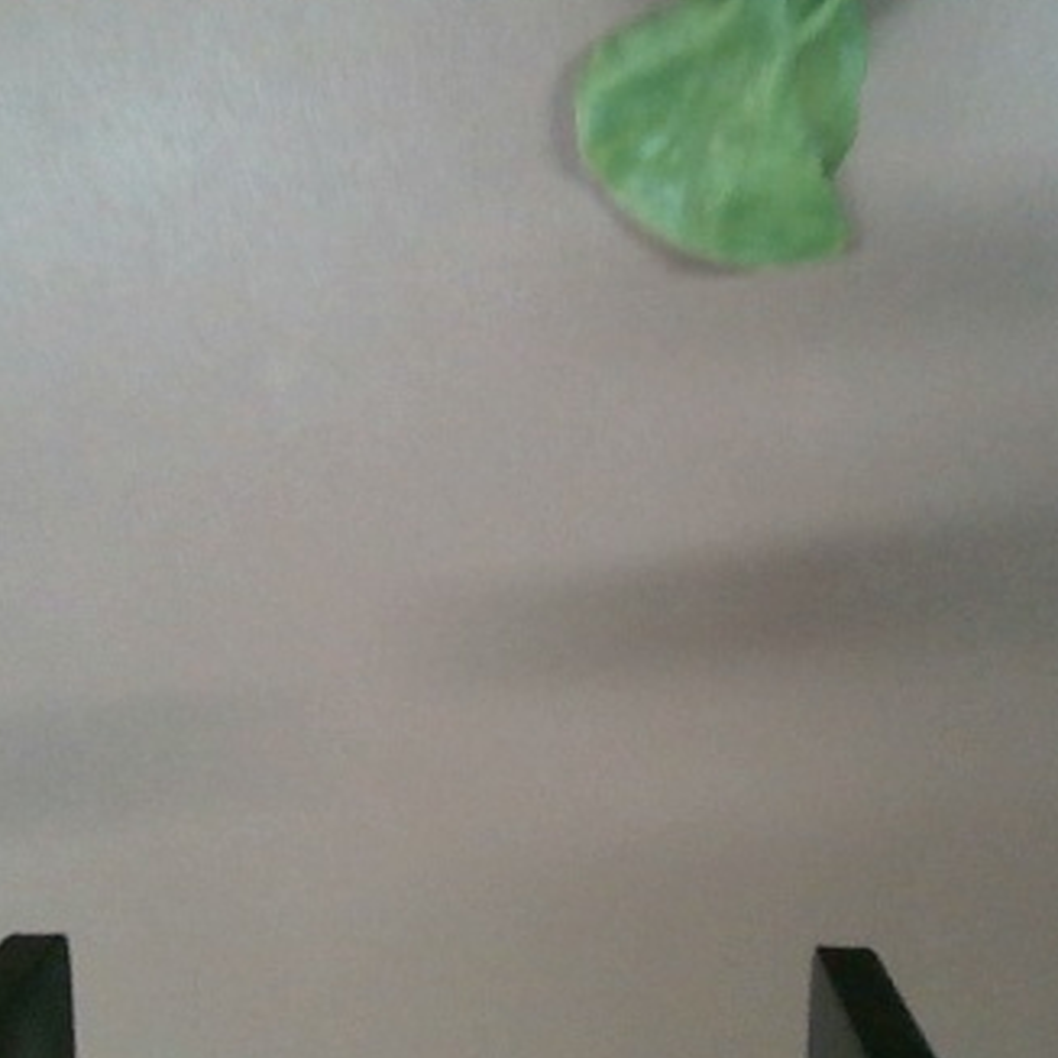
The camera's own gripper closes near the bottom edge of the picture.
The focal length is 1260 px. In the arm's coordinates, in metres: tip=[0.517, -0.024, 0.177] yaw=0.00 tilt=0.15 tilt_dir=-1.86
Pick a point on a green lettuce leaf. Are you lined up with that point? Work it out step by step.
Green lettuce leaf: pixel (716, 108)
Spot straight below the gripper: (513, 604)
Gap right in the picture ≈ 0.051 m
Gap up in the picture ≈ 0.127 m
Picture right, in the arm's axes = (cos(yaw), sin(yaw)) = (cos(0.00), sin(0.00)) = (1.000, 0.000)
Picture up, in the arm's axes = (-sin(yaw), cos(yaw)) = (0.000, 1.000)
Move = gap right × picture right + gap up × picture up = 0.051 × (1.000, 0.000) + 0.127 × (0.000, 1.000) = (0.051, 0.127) m
New position = tip + move = (0.517, -0.024) + (0.051, 0.127) = (0.568, 0.103) m
Distance to move = √(0.051² + 0.127²) = 0.137 m
Lined up (within 0.02 m)? 0.137 ≥ 0.02, so no
